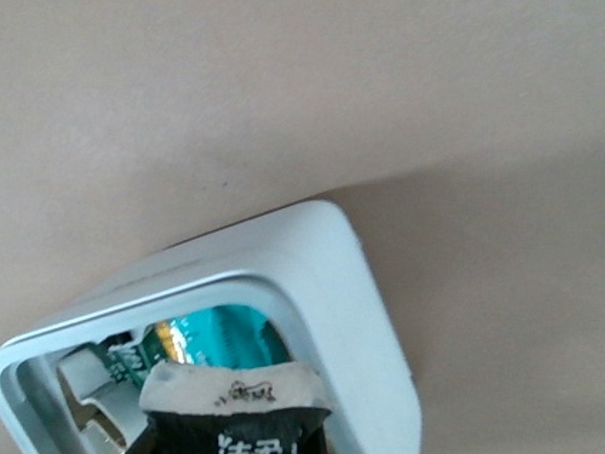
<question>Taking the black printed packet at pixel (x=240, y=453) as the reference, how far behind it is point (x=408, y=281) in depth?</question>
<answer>About 16.8 cm further away.</answer>
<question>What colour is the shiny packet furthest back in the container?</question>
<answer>Teal.</answer>
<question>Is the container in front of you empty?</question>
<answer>No, there are things inside it.</answer>
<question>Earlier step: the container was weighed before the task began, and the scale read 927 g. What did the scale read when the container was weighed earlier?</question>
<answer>927 g.</answer>
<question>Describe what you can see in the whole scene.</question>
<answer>A pale container with rounded corners sits on a plain beige-brown surface and casts a shadow to its right. Inside it are several printed packets, including a teal one and a black one with a whitish top, along with some white pieces.</answer>
